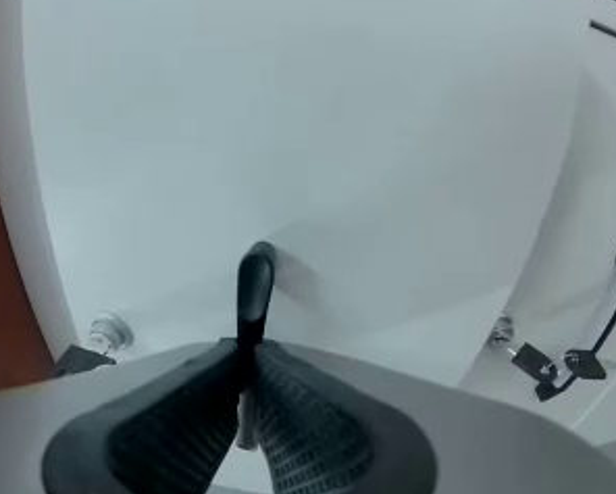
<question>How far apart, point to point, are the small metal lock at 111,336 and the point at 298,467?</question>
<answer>Approx. 0.097 metres.</answer>
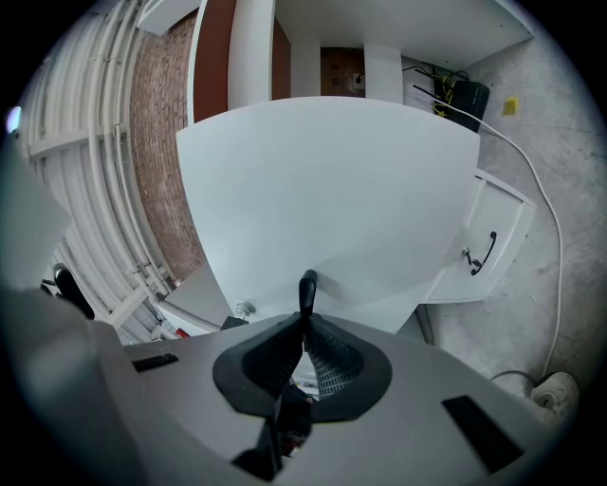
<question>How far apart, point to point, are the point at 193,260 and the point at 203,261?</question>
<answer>Approx. 0.172 metres.</answer>
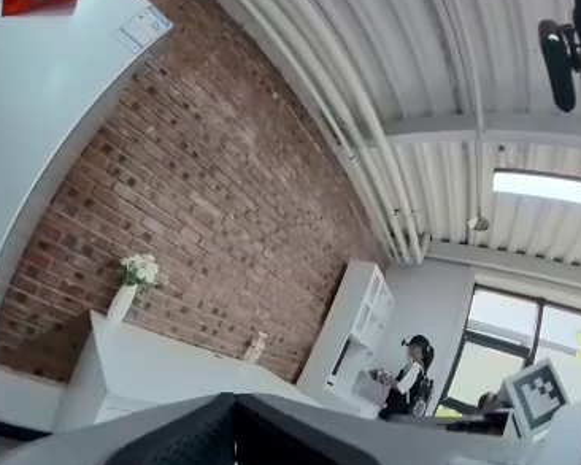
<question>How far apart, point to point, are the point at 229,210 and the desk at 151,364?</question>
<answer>Approx. 0.892 metres.</answer>
